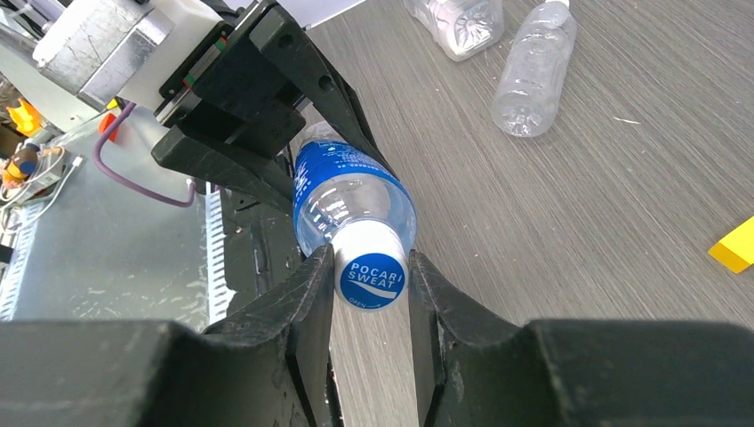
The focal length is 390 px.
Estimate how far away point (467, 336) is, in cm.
6.7
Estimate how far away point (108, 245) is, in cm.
56.8
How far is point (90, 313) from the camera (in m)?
0.51
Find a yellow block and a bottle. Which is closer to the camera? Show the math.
Yellow block: pixel (731, 251), depth ≈ 29.6 cm
Bottle: pixel (354, 213), depth ≈ 16.3 cm
Comparison: 16.3 < 29.6
Answer: bottle
